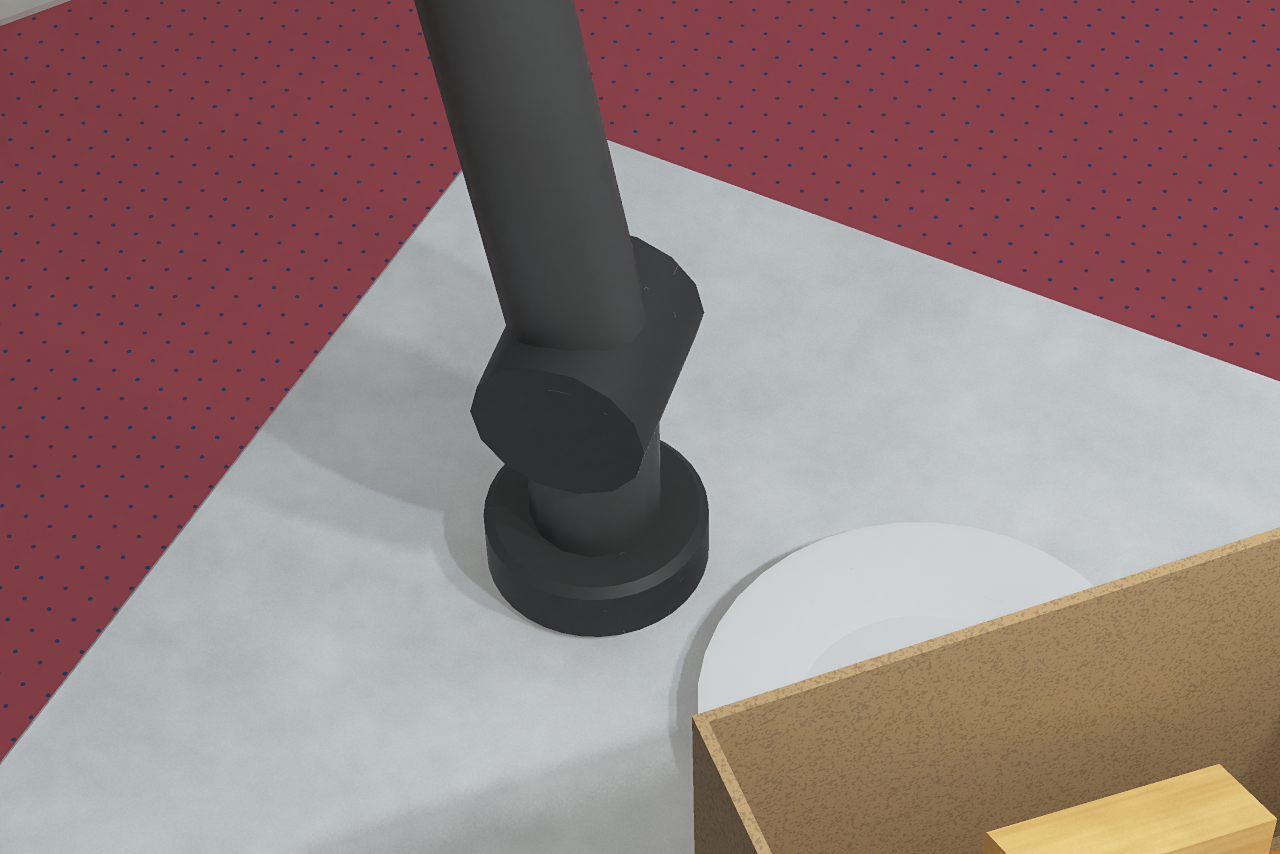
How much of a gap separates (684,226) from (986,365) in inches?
6.80

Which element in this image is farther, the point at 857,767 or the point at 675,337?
the point at 675,337

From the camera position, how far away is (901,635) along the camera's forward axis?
61.33 inches

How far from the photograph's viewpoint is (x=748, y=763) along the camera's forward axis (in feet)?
4.25

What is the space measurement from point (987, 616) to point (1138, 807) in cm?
23.0

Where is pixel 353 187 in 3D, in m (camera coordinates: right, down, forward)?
(-0.248, -0.207, 3.009)

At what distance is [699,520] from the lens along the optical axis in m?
1.56

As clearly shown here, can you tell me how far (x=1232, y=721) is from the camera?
140.1 centimetres

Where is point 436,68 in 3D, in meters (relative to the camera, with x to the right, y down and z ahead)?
(-0.080, -0.140, 1.360)

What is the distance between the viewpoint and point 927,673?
1.29 metres

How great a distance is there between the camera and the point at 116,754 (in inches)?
60.26

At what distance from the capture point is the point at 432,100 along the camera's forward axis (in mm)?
3077

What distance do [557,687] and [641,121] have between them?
5.099 feet

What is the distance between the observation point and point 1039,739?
135.7 centimetres

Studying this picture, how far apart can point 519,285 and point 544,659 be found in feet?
0.69

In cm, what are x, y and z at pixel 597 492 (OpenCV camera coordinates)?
(-1.8, 2.8, 149.3)

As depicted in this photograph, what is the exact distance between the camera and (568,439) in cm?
147.2

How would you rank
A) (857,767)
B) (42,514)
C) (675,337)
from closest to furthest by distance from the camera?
(857,767), (675,337), (42,514)

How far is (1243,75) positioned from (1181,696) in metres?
1.78

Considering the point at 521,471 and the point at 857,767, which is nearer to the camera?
the point at 857,767

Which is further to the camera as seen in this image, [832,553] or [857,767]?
[832,553]

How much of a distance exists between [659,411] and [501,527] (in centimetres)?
12.5

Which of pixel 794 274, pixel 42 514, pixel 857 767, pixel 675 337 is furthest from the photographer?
pixel 42 514
